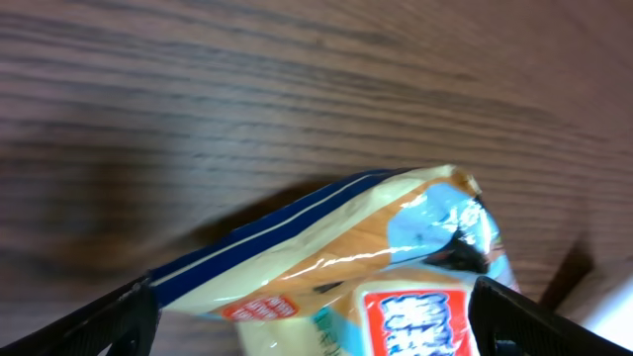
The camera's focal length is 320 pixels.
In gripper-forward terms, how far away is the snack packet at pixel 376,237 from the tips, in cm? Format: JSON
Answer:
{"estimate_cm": 2.5}
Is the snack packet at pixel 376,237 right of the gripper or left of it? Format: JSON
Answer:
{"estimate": "right"}
